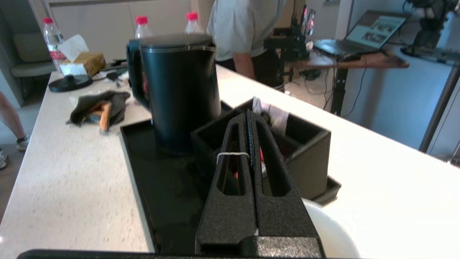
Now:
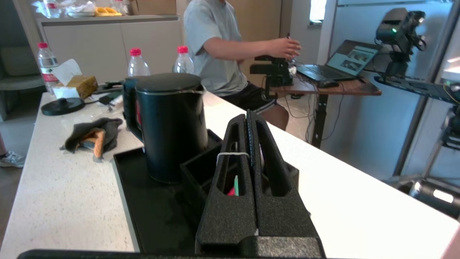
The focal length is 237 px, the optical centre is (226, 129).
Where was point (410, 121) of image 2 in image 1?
[438, 97]
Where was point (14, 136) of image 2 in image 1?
[31, 121]
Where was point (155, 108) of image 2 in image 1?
[161, 69]
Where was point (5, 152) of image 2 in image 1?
[23, 136]
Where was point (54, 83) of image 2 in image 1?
[61, 60]
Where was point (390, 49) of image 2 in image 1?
[422, 15]
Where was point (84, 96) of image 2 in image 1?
[92, 73]
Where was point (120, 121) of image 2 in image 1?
[128, 94]
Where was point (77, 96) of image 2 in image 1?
[84, 73]
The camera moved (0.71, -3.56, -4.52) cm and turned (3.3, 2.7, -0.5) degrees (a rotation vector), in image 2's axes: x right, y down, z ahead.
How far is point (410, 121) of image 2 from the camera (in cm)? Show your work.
Same point in image 1: (438, 97)
Lens distortion: small
With the camera's turn undone = (438, 97) rotated by (-3.3, -2.7, 0.5) degrees = (418, 114)
Shift in x = 418 - 410 = 8 px, too small to triangulate
Estimated depth ≈ 121.6 cm
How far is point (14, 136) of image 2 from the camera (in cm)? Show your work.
Same point in image 1: (31, 121)
Lens distortion: small
With the camera's turn undone = (31, 121) rotated by (-3.3, -2.7, 0.5) degrees = (12, 133)
Shift in y = 133 - 136 = -3 px, too small to triangulate
Estimated depth ≈ 262.9 cm
